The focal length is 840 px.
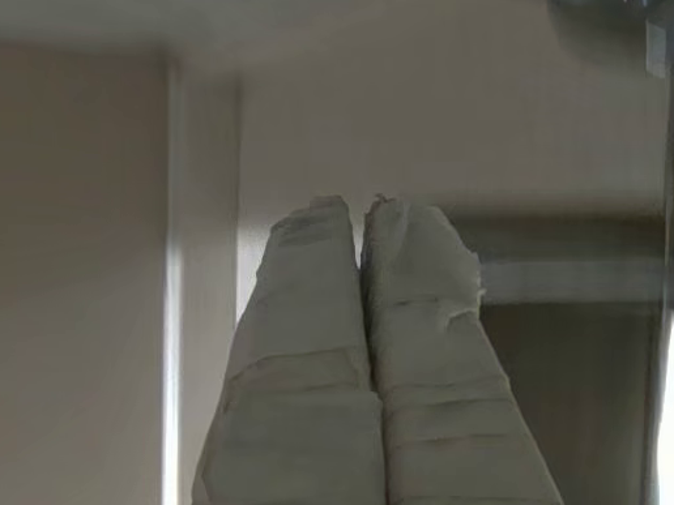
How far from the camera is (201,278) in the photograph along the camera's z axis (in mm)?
548

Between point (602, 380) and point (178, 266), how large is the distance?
0.906 feet

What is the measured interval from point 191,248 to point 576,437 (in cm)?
26.9

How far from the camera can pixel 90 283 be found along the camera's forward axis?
52.7 centimetres

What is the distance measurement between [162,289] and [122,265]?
3.2cm

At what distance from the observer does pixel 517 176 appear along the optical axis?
0.336m

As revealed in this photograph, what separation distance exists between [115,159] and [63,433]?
7.04 inches

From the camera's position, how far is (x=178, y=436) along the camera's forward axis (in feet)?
1.816

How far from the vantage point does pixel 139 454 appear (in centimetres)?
54.9

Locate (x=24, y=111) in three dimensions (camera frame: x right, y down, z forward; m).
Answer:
(-0.190, -0.085, 0.497)

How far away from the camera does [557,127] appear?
30.8 cm

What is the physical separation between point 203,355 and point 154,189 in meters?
0.115

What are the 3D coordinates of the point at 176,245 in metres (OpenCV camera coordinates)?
(-0.107, -0.004, 0.548)

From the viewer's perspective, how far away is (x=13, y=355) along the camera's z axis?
50.3 centimetres

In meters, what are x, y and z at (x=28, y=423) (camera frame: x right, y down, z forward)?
(-0.195, 0.108, 0.510)

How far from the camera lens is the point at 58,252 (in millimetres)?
514

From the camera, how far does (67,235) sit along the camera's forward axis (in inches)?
20.33
